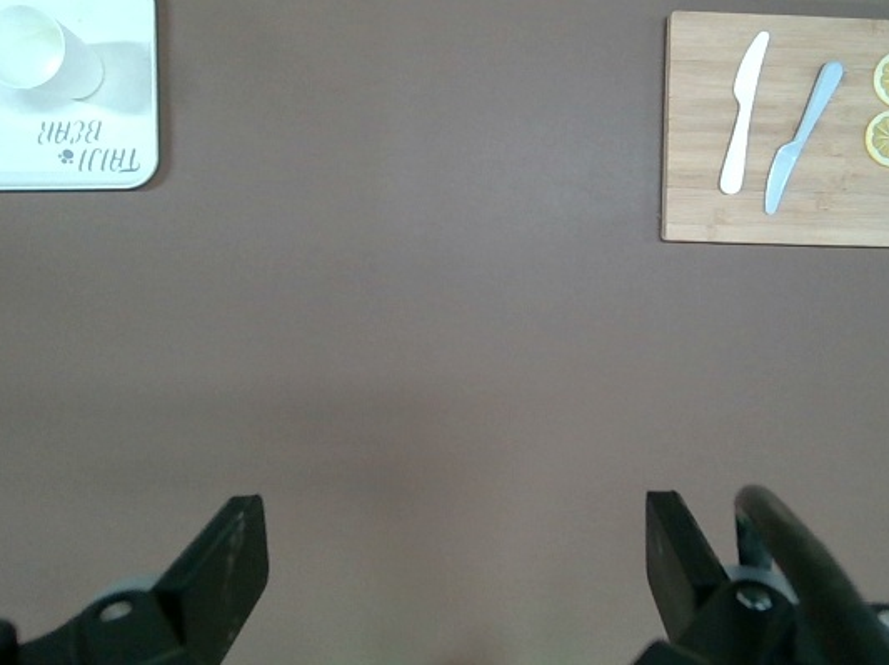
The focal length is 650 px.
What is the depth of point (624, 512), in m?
0.687
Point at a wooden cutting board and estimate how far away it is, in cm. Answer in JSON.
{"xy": [844, 199], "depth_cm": 67.7}
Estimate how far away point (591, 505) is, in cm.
68.6
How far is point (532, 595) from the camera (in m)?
0.686
